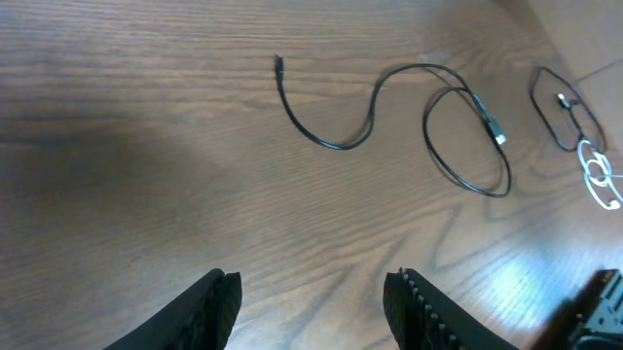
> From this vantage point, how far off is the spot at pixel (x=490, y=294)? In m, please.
0.39 m
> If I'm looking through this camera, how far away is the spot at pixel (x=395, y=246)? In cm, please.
34 cm
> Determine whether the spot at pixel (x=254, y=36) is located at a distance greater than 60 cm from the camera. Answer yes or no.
no
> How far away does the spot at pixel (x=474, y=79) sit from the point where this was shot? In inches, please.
21 in
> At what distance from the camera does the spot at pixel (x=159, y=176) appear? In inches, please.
10 in
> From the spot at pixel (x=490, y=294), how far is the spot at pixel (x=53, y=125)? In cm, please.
48 cm
